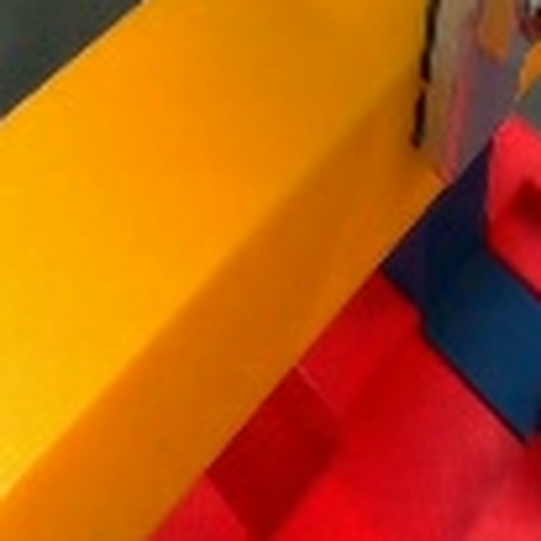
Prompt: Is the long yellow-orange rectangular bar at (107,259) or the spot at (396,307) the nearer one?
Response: the long yellow-orange rectangular bar at (107,259)

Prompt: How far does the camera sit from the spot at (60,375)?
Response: 0.102 m

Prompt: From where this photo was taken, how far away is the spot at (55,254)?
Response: 0.109 m

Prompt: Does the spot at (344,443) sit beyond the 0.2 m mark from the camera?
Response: yes

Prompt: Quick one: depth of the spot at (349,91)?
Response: 0.120 m

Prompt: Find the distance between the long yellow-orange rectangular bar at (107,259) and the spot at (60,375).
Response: 0.013 m

